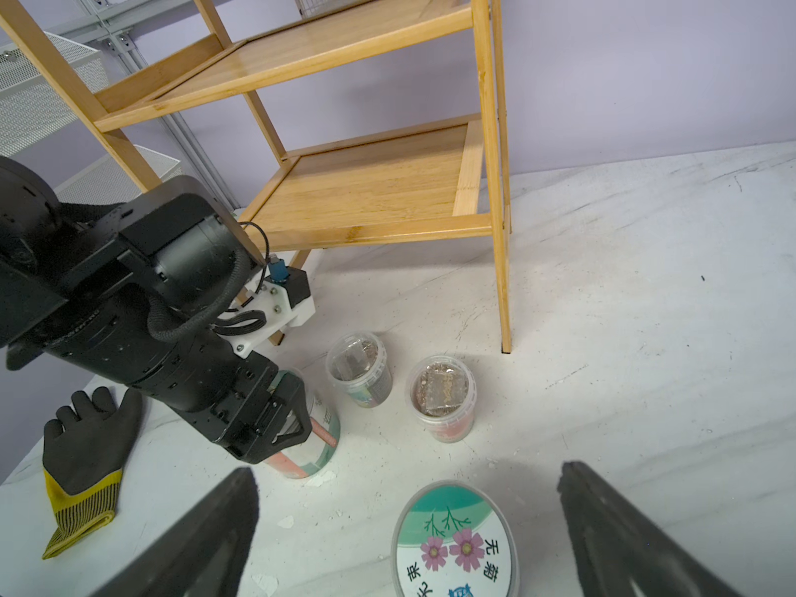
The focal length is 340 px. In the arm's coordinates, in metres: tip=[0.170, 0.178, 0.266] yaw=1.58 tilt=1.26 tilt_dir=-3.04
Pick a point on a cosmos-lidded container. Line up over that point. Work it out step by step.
Cosmos-lidded container: at (453, 542)
Spot straight below the gripper: (482, 575)
Error right in the picture ≈ -0.016 m
Error up in the picture ≈ 0.016 m
Picture right, in the arm's axes = (cos(yaw), sin(yaw)) = (cos(1.58), sin(1.58)) = (-0.009, 1.000)
Picture up, in the arm's axes = (-sin(yaw), cos(yaw)) = (-1.000, -0.009)
Move = error right * picture right + error up * picture up = -0.016 * (-0.009, 1.000) + 0.016 * (-1.000, -0.009) = (-0.016, -0.016) m
New position = tip + move = (0.170, 0.178) + (-0.016, -0.016) = (0.154, 0.162) m
Length of the move = sqrt((-0.016)^2 + (-0.016)^2) = 0.023 m
Already lined up (within 0.02 m)? 0.023 >= 0.02, so no
